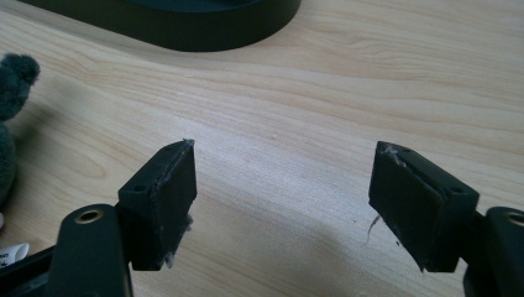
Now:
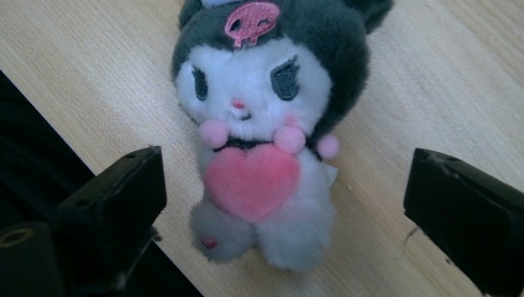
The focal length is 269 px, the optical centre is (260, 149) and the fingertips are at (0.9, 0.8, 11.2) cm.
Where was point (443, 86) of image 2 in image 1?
[133, 141]
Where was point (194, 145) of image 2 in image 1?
out of view
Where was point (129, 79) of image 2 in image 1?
out of view
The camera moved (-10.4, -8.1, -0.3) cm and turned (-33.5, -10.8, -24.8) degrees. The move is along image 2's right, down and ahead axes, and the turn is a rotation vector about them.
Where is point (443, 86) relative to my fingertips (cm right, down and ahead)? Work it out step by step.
Same point in image 1: (133, 141)
Lens distortion: small
Corrected for the turn = (133, 141) rotated by (33.5, 10.8, 24.8) degrees = (221, -87)
Parallax in x = 221 - 443 = -222 px
Pixels from centre = 221 - 260 = -39 px
Depth = (focal length * move right - pixels from centre * move ahead) / parallax = (269 * (-10.4) - (-39) * (-0.3)) / (-222) = (-2797.6 - 11.7) / (-222) = -2809.3 / (-222) = 12.7 cm
Right of the camera = (x - centre x) * depth / focal length = (443 - 260) * 12.7 / 269 = 8.6 cm
Down from the camera = (y - centre y) * depth / focal length = (86 - 149) * 12.7 / 269 = -3.0 cm
From the fingertips = (right, down, depth) - fingertips = (8.6, -3.0, 12.7) - (0.9, 0.8, 11.2) = (7.7, -3.8, 1.5) cm
Between the fingers? no
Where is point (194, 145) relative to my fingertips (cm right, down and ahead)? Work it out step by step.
Same point in image 1: out of view, so can't triangulate
Estimated depth ~ 13.6 cm
Right of the camera = (x - centre x) * depth / focal length = (194 - 260) * 13.6 / 269 = -3.3 cm
Down from the camera = (y - centre y) * depth / focal length = (145 - 149) * 13.6 / 269 = -0.2 cm
From the fingertips = (right, down, depth) - fingertips = (-3.3, -0.2, 13.6) - (0.9, 0.8, 11.2) = (-4.2, -1.0, 2.4) cm
Between the fingers? no
